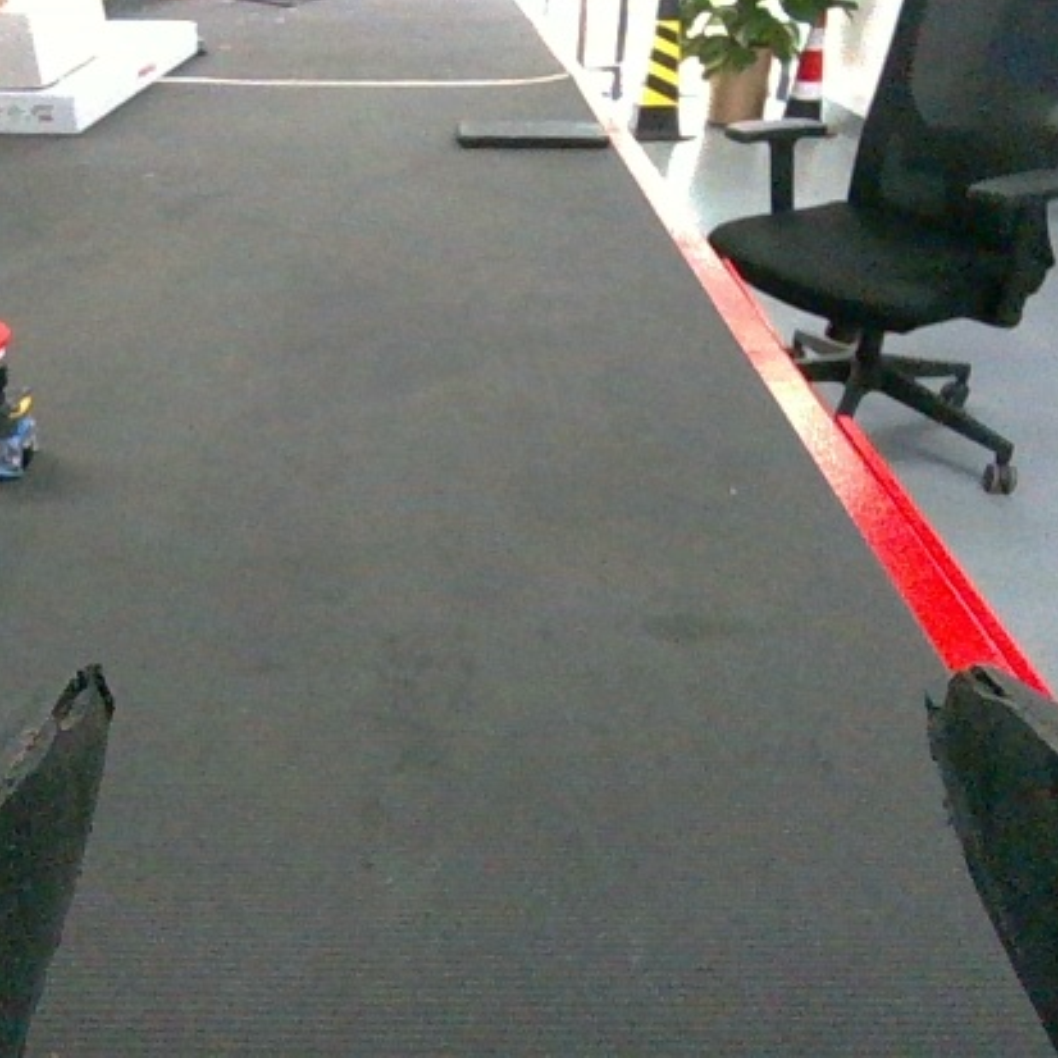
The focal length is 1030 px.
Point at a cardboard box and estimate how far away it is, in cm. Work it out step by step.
Position in the image: (24, 44)
Opposite edges: (22, 0), (43, 85)
Apparent size = √((43 - 22)² + (85 - 0)²) = 88 px
Actual size ≈ 9.6 cm
Depth = focal length × actual size / apparent size = 1030 × 9.6 / 88 = 112.4 cm
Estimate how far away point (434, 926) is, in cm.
31.8
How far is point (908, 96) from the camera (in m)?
2.049
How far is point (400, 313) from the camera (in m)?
0.741
